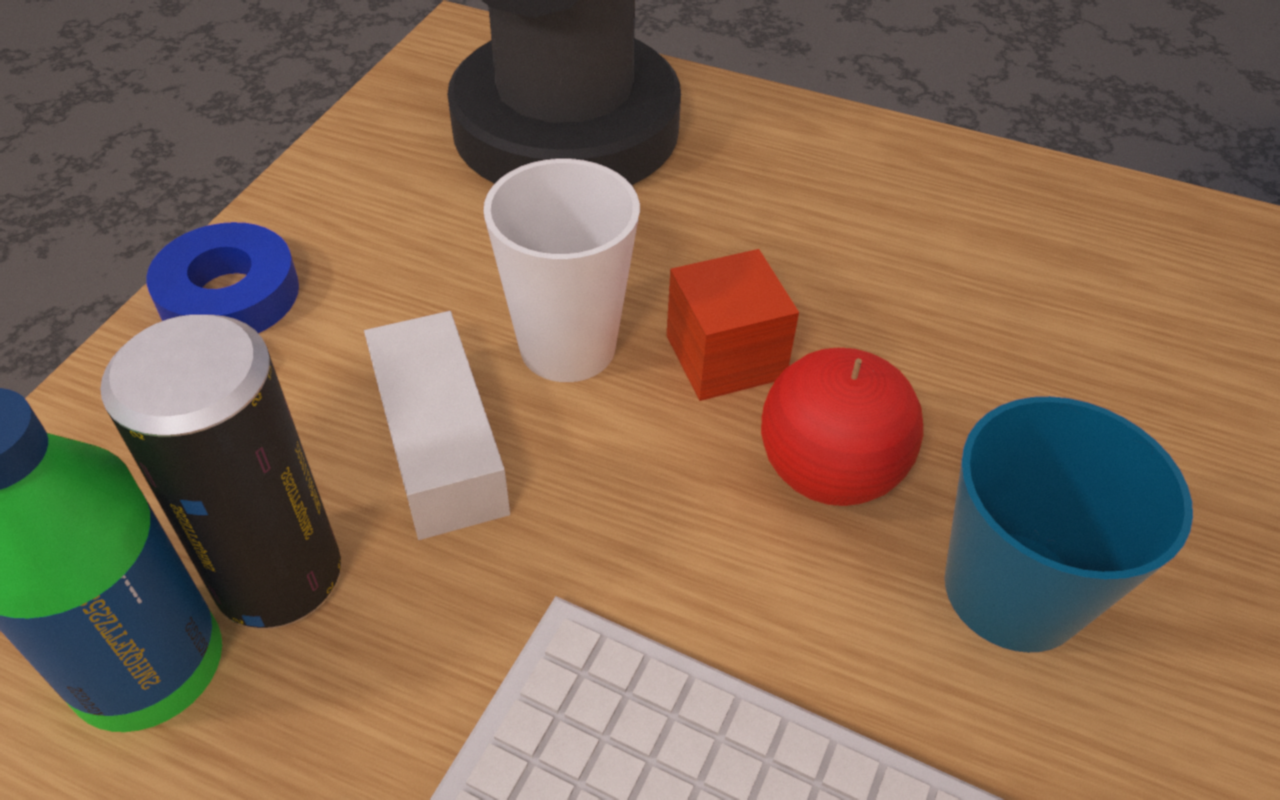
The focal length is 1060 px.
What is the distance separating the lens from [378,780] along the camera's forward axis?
39.3 cm

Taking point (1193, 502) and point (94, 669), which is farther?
point (1193, 502)

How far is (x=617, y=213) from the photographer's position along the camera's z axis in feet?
1.62

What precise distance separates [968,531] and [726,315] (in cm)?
15.2

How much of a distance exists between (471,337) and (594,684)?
0.686 ft

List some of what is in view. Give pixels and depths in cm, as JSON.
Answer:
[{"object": "cube", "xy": [730, 323], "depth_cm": 48.6}]

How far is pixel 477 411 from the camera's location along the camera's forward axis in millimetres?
464

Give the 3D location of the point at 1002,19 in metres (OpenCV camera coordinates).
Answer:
(0.665, -0.698, 1.939)

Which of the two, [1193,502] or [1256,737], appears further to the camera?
[1193,502]

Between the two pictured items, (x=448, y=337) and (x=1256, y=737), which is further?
(x=448, y=337)

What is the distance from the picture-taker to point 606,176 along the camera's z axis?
48.7 cm

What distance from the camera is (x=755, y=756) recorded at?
387 millimetres

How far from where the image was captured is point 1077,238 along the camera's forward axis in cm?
60.2

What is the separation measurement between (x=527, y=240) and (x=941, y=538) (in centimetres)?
23.7

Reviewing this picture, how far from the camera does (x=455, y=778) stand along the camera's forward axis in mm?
380

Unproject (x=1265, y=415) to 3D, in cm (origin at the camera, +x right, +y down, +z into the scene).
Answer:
(30.7, 0.8, 51.9)

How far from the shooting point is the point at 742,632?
0.44 meters

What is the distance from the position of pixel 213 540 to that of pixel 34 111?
1.62m
